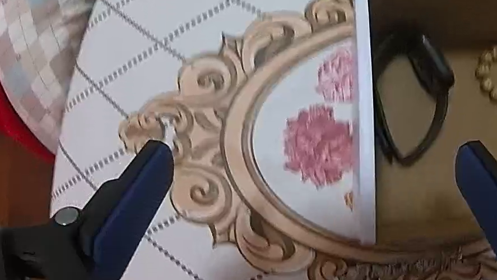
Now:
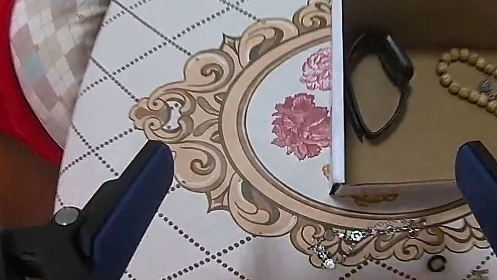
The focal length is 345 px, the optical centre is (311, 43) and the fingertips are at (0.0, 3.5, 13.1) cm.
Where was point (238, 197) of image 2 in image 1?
[246, 230]
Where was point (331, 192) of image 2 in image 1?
[355, 224]
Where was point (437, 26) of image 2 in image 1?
[476, 21]
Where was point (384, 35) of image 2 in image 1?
[418, 34]
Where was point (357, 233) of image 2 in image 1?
[384, 269]
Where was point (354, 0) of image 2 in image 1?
out of view
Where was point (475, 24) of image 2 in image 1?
out of view
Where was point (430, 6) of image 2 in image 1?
[470, 0]
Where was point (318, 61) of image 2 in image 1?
[337, 65]
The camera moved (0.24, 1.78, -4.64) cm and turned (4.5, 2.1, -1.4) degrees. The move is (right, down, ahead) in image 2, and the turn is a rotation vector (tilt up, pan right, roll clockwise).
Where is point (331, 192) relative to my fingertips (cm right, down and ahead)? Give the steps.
In image 1: (355, 224)
Lens distortion: too large to triangulate
Depth by eye ≈ 21.0 cm
Right of the camera ≈ 1.3 cm
Down from the camera ≈ 9.8 cm
Offset = (right, down, depth) - fingertips = (1.3, 9.8, 21.0) - (0.0, 3.5, 13.1) = (1.3, 6.3, 7.9) cm
Would the fingertips close on that exact spot? no
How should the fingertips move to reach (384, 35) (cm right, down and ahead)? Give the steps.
In image 1: (418, 34)
Lens distortion: small
Corrected for the turn = (418, 34) rotated by (-4.5, -2.1, 1.4) degrees = (404, 64)
Disparity in y = 64 - 35 = 29 px
Pixels from centre = 64 - 43 = 21 px
Depth = (focal length × move down - pixels from centre × move ahead) / disparity = (345 × 1.78 - 21 × (-4.64)) / 29 = (614.1 - (-97.44)) / 29 = 711.54 / 29 = 24.5 cm
Right of the camera = (x - centre x) × depth / focal length = (384 - 311) × 24.5 / 345 = 5.2 cm
Down from the camera = (y - centre y) × depth / focal length = (35 - 43) × 24.5 / 345 = -0.6 cm
Offset = (right, down, depth) - fingertips = (5.2, -0.6, 24.5) - (0.0, 3.5, 13.1) = (5.2, -4.1, 11.4) cm
Would the fingertips close on that exact spot? no
